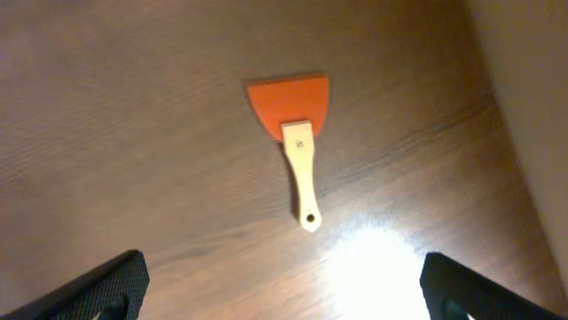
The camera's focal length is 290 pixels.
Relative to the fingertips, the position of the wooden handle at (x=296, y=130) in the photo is higher.
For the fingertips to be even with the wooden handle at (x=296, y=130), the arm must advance 246 millimetres.
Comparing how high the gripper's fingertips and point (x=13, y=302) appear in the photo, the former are higher.
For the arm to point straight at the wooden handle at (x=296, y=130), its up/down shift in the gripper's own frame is 37 millimetres down.
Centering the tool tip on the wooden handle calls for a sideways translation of 16 millimetres to the right.
